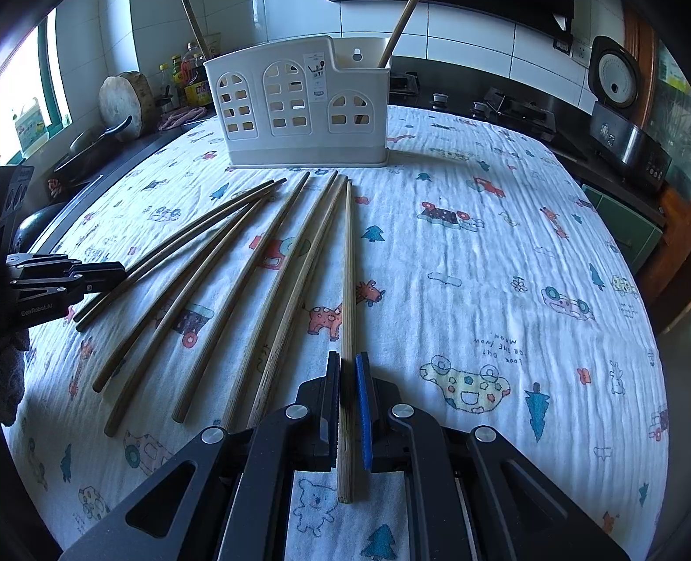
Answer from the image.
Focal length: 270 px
**Question:** Given the straight chopstick @ (348, 280) and the spot at (122, 256), return the one farther from the camera.
**Answer:** the spot at (122, 256)

**Question:** I'd like the distance from the camera to the spot at (151, 192).
**Answer:** 28.5 centimeters

**Question:** I'd like the distance from the camera to the spot at (260, 68).
**Answer:** 19.1 centimeters

